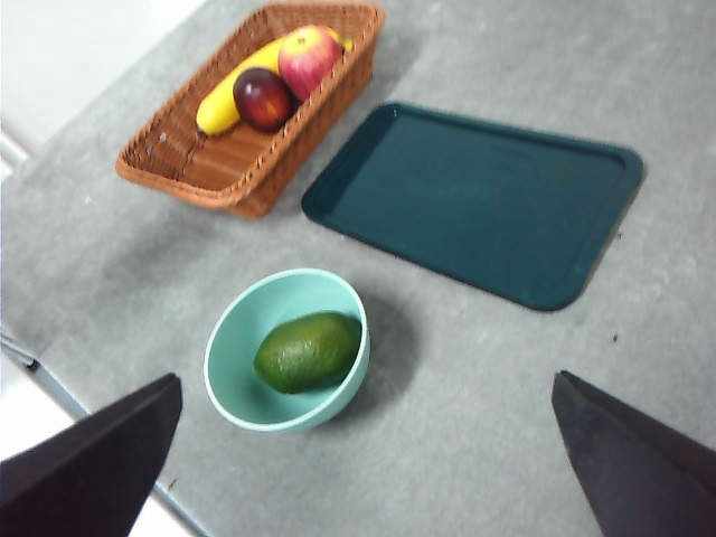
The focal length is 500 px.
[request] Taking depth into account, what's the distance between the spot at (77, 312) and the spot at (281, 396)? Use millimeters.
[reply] 268
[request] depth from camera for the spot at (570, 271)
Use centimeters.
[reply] 36.4
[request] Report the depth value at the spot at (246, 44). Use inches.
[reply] 24.1
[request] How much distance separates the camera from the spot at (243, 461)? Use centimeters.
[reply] 36.8
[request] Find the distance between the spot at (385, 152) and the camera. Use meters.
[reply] 0.494
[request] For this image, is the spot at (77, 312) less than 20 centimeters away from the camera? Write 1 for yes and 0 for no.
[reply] 0
